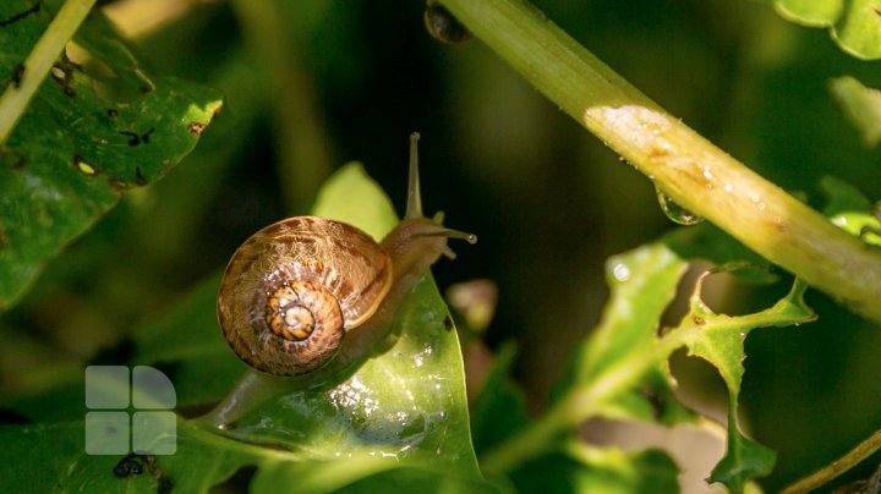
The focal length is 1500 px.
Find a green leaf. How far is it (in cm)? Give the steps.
Pixel: (386, 382)
Opposite edges: (361, 169), (378, 455)
Size in pixels = sqrt((378 - 361)^2 + (455 - 169)^2) = 287 px
Physical size ≈ 3.1 cm
Distance from the camera = focal length * physical size / size in pixels = 1500 * 3.1 / 287 = 16.2 cm
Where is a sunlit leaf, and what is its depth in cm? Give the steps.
Pixel: (631, 338)
Opposite edges: (620, 417), (645, 246)
Size in pixels = sqrt((645 - 620)^2 + (417 - 246)^2) = 173 px
Physical size ≈ 2.1 cm
Distance from the camera = focal length * physical size / size in pixels = 1500 * 2.1 / 173 = 18.2 cm
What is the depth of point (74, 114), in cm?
16.4
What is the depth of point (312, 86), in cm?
22.5
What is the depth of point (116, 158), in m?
0.16
